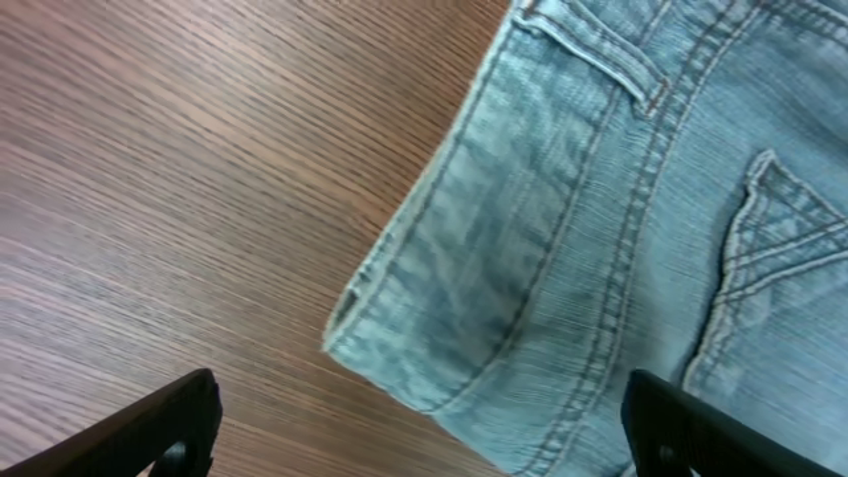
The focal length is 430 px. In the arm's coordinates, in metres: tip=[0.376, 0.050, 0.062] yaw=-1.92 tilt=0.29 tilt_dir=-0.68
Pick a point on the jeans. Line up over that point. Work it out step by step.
Jeans: pixel (365, 312)
Where the gripper would land: (415, 356)
Gap right in the picture ~ -0.012 m
Gap up in the picture ~ 0.014 m
Picture right, in the arm's axes = (cos(yaw), sin(yaw)) = (cos(-1.92), sin(-1.92)) = (-0.342, -0.940)
Picture up, in the arm's axes = (-sin(yaw), cos(yaw)) = (0.940, -0.342)
Move = gap right * picture right + gap up * picture up = -0.012 * (-0.342, -0.940) + 0.014 * (0.940, -0.342) = (0.017, 0.006) m
Target = tip + move = (0.376, 0.050) + (0.017, 0.006) = (0.393, 0.056) m
Distance to move = sqrt(0.017**2 + 0.006**2) = 0.018 m
Lined up to begin with (within 0.02 m)? 0.018 < 0.02, so yes
